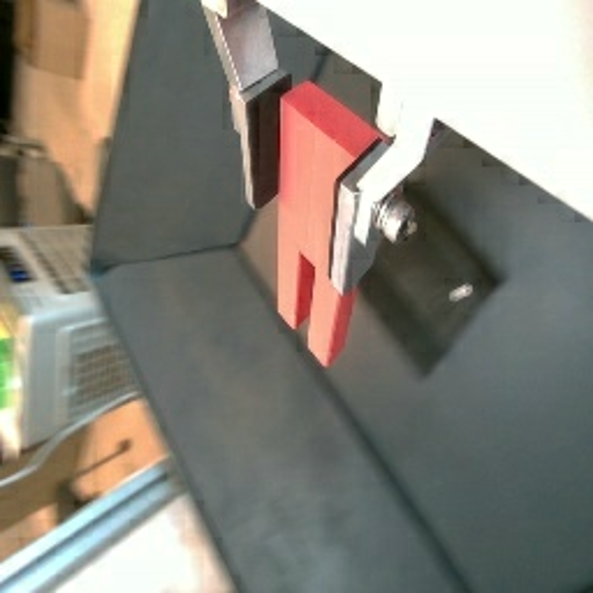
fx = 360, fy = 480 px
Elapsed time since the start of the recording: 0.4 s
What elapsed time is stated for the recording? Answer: 0.4 s
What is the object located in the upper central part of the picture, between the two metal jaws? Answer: It is a red block with two prongs at its lower end.
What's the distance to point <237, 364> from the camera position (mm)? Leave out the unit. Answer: 510
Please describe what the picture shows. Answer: A gripper with metal jaws holds a red, two-pronged block over a dark grey container, with a blurred, cluttered background at the left.
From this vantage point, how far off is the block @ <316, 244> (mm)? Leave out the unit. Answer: 149
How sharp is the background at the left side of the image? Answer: It is blurry and out of focus.
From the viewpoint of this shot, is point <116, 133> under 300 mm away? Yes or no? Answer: No
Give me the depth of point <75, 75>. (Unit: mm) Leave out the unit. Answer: 2283
